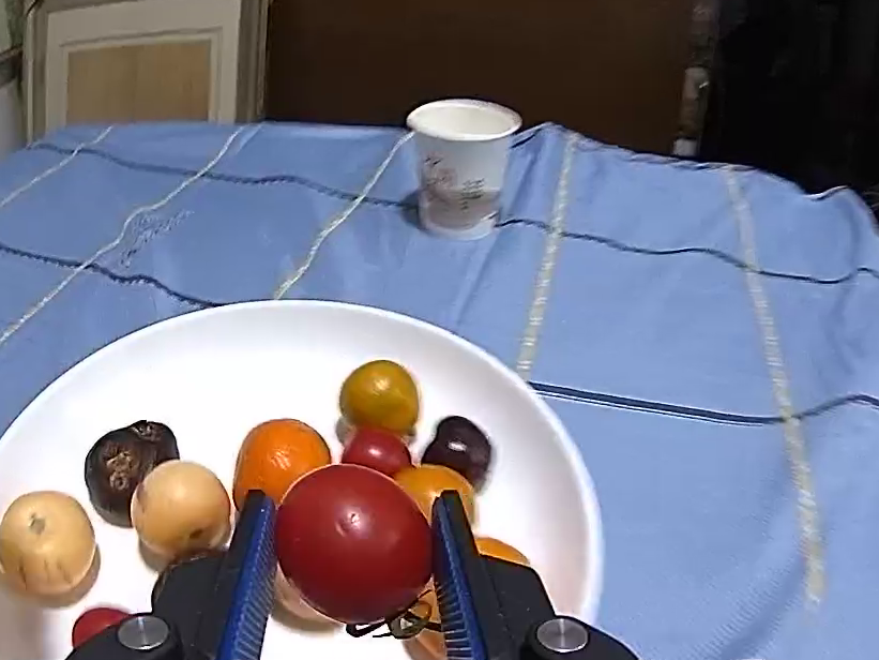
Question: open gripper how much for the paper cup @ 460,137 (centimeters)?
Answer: 5.9

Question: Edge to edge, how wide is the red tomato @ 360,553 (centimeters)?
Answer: 2.6

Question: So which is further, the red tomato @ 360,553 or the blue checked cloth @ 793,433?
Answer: blue checked cloth

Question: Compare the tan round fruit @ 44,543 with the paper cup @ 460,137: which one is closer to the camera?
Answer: tan round fruit

